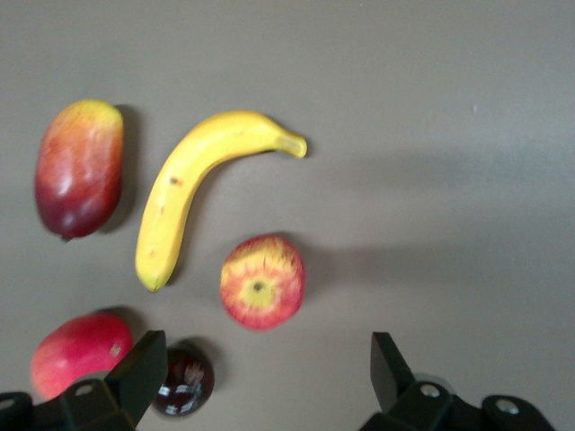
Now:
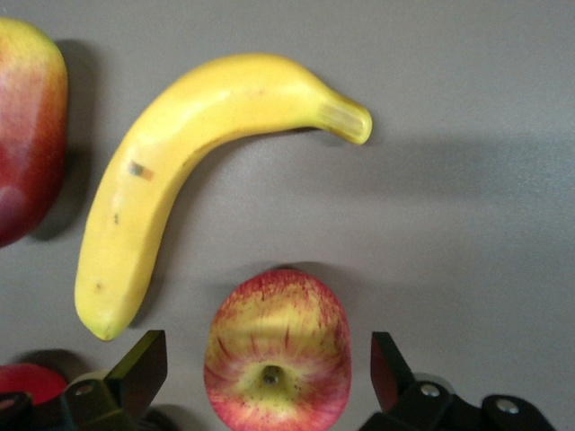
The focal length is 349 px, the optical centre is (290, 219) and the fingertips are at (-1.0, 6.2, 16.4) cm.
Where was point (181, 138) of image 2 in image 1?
[198, 161]
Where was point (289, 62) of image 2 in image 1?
[257, 114]
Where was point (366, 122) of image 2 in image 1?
[302, 145]
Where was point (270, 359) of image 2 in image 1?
[256, 276]
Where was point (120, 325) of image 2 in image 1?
[164, 279]
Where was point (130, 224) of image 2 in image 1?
[170, 213]
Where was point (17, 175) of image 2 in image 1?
[101, 190]
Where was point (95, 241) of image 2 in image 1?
[149, 225]
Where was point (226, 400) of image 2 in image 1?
[234, 302]
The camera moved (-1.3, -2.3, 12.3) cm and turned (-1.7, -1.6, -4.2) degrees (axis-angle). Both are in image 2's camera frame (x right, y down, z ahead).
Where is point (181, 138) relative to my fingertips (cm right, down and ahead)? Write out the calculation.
Match in image 1: (198, 161)
Lens distortion: small
Without the rotation = (198, 161) rotated by (1.7, 1.6, 4.2) degrees = (213, 145)
Disparity in x = 213 - 181 = 32 px
Pixels from centre = 213 - 290 = -77 px
Depth = (focal length * move right - pixels from centre * move ahead) / disparity = (349 * (-1.3) - (-77) * 12.3) / 32 = (-453.7 - (-947.1)) / 32 = 493.4 / 32 = 15.4 cm
Right of the camera = (x - centre x) * depth / focal length = (181 - 290) * 15.4 / 349 = -4.8 cm
Down from the camera = (y - centre y) * depth / focal length = (138 - 219) * 15.4 / 349 = -3.6 cm
Offset = (right, down, depth) - fingertips = (-4.8, -3.6, 15.4) - (-1.0, 6.2, 16.4) = (-3.8, -9.8, -1.0) cm
If I closed now, would that point be between the fingertips? no
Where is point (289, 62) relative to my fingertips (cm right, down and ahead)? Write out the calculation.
Match in image 1: (257, 114)
Lens distortion: small
Without the rotation = (257, 114) rotated by (1.7, 1.6, 4.2) degrees = (275, 101)
Disparity in y = 101 - 62 = 39 px
Pixels from centre = 101 - 219 = -118 px
Depth = (focal length * move down - pixels from centre * move ahead) / disparity = (349 * (-2.3) - (-118) * 12.3) / 39 = (-802.7 - (-1451.4)) / 39 = 648.7 / 39 = 16.6 cm
Right of the camera = (x - centre x) * depth / focal length = (289 - 290) * 16.6 / 349 = 0.0 cm
Down from the camera = (y - centre y) * depth / focal length = (62 - 219) * 16.6 / 349 = -7.5 cm
Offset = (right, down, depth) - fingertips = (0.0, -7.5, 16.6) - (-1.0, 6.2, 16.4) = (1.0, -13.7, 0.2) cm
If I closed now, would that point be between the fingertips? no
